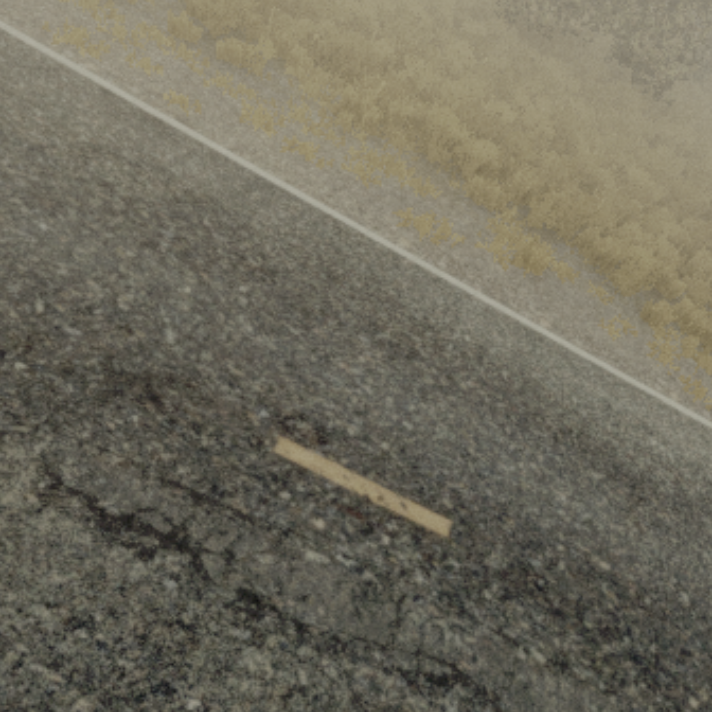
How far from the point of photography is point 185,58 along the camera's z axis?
9320 mm

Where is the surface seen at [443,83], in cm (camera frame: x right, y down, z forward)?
(142, -419, 1188)

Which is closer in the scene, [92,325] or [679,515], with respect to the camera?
[92,325]

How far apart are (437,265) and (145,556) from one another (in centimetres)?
544

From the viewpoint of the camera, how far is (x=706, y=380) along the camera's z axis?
9457 mm

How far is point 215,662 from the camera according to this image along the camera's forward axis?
12.3 feet

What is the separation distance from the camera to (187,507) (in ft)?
14.5

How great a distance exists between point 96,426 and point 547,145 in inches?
412

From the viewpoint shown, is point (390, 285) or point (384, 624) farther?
point (390, 285)

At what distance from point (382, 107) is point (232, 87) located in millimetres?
2330

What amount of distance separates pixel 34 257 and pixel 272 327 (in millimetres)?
1903

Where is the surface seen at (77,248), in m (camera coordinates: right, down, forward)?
(-2.24, -0.80, 5.73)

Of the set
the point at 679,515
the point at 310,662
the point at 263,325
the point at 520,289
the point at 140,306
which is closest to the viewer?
the point at 310,662

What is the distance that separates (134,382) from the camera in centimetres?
497

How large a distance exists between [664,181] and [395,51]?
5.85m

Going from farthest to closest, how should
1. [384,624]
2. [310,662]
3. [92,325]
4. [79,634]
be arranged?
[92,325] > [384,624] > [310,662] > [79,634]

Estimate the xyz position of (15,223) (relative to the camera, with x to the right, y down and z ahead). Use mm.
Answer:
(-2673, -976, 5647)

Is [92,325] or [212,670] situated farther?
[92,325]

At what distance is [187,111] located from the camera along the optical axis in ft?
27.3

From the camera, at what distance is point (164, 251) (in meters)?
6.17

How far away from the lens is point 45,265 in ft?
17.9

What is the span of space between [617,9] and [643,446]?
13.0 metres

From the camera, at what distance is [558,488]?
6.11 meters
